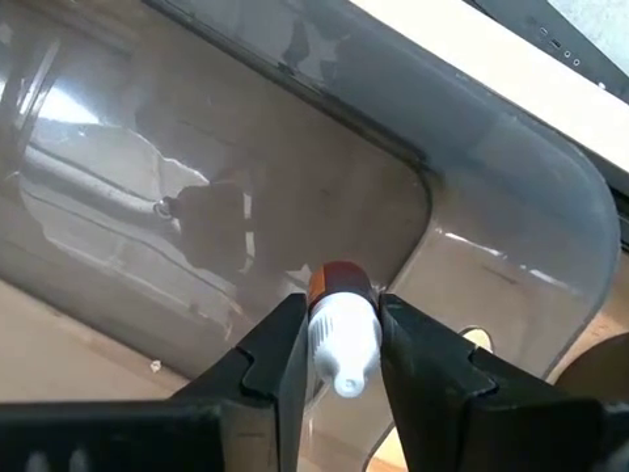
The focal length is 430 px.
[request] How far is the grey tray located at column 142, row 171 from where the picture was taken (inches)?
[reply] 6.1
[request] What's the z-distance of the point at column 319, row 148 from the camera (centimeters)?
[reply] 15.3
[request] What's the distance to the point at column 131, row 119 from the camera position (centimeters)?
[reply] 15.0
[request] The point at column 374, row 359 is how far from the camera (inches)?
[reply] 3.6
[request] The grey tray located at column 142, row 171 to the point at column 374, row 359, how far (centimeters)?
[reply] 11.1
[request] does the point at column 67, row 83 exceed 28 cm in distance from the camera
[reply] no
